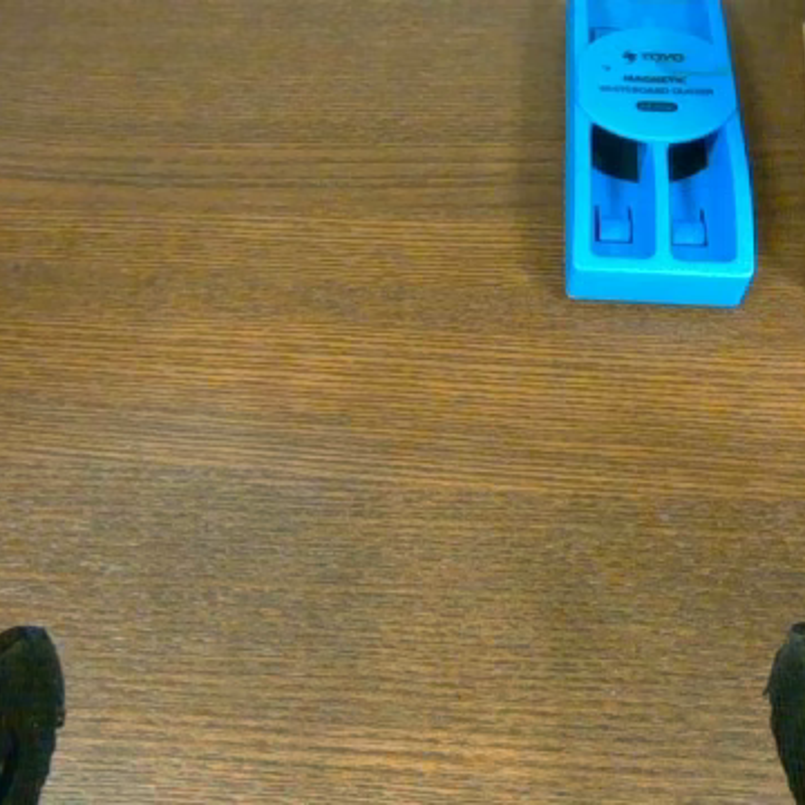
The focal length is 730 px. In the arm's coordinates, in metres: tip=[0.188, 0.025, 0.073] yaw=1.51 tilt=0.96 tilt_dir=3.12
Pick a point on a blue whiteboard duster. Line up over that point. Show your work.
Blue whiteboard duster: at (658, 168)
Going straight down, the gripper lands at: (441, 724)
Error right in the picture ≈ 0.068 m
Error up in the picture ≈ 0.154 m
Picture right, in the arm's axes = (cos(yaw), sin(yaw)) = (cos(1.51), sin(1.51)) = (0.061, 0.998)
Picture up, in the arm's axes = (-sin(yaw), cos(yaw)) = (-0.998, 0.061)
Move = error right × picture right + error up × picture up = 0.068 × (0.061, 0.998) + 0.154 × (-0.998, 0.061) = (-0.150, 0.077) m
Target = tip + move = (0.188, 0.025) + (-0.150, 0.077) = (0.038, 0.102) m
Length of the move = √((-0.150)² + 0.077²) = 0.169 m
Lined up already (within 0.02 m)? 0.169 ≥ 0.02, so no
